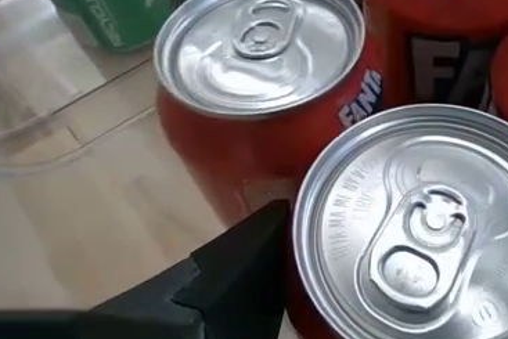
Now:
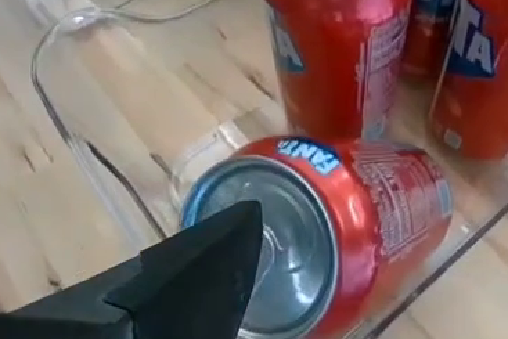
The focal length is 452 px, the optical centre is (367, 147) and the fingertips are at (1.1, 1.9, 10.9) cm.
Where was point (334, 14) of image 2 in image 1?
[250, 157]
